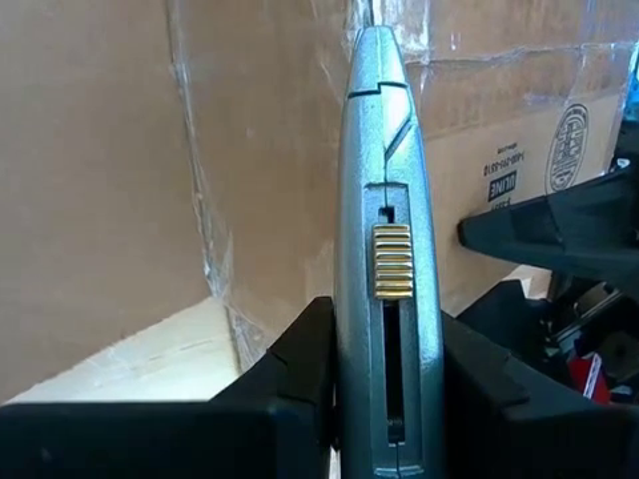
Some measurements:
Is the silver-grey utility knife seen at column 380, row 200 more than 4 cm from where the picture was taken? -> Yes.
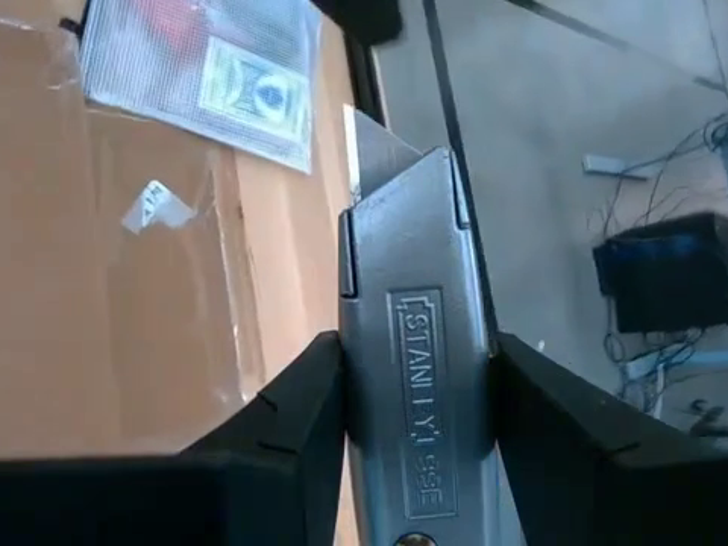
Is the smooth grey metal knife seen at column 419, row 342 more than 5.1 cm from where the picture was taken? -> Yes.
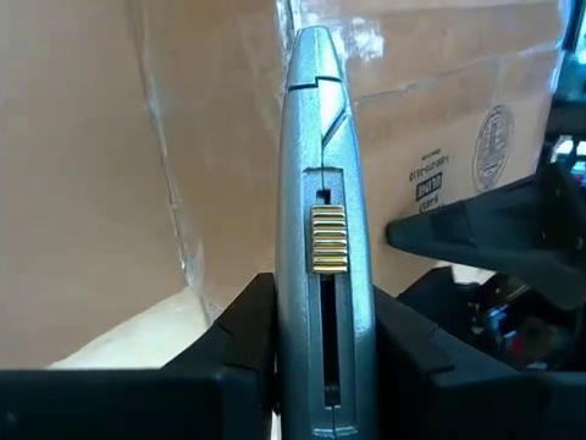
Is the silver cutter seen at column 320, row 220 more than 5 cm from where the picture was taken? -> Yes.
